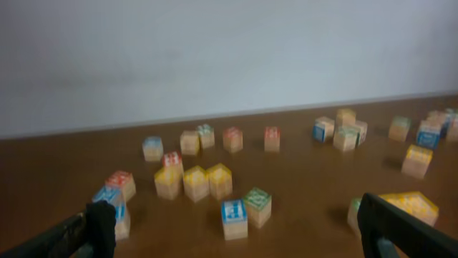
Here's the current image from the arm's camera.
longest side of the stray cube near <232, 207> ... 5 centimetres
the stray cube near <232, 207> width, estimated ... 3 centimetres
the blue-faced cube near <153, 149> grip opening ... 4 centimetres
